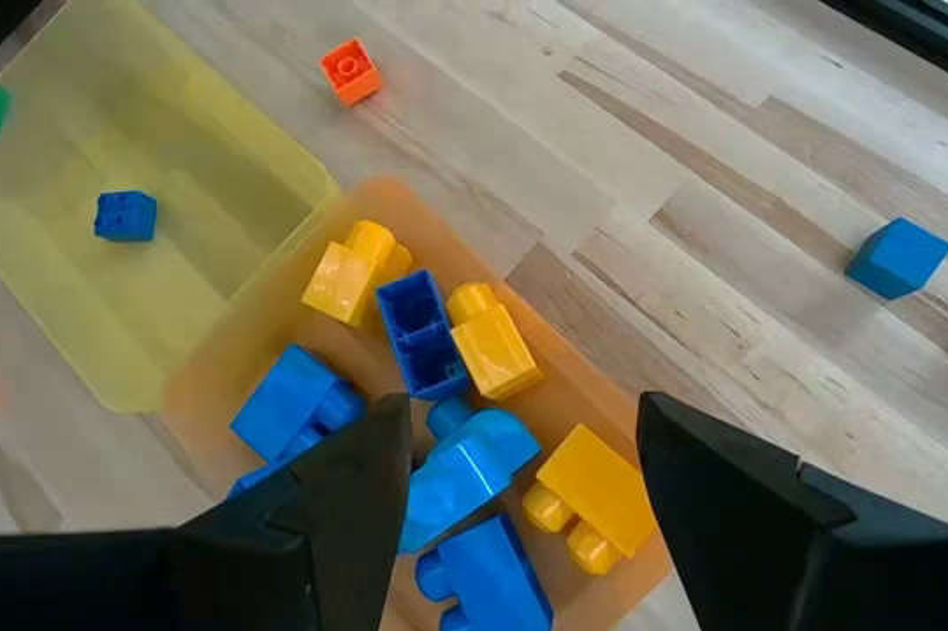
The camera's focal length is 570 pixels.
Query: What's the lateral misalignment of the tiny blue brick at [897, 261] relative to the jaws, in inches? Answer in JSON. Count right as positive.
Result: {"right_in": 8.3}
Query: How deep is the tiny blue block at [127, 208] relative to the fingertips, in the gripper's pointing direction, in inches? Answer in JSON.
Result: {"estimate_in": 12.0}
Query: To point the jaws dead-on at the glossy blue plastic block at [488, 447], how much should they move horizontally and vertically in the gripper frame, in inches? Answer in JSON. Count right and up as positive.
Result: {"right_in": -0.2, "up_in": -4.4}
Query: Can you tell how far the tiny blue brick at [897, 261] is from the camera, in inches? Answer in JSON.
Result: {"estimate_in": 11.7}
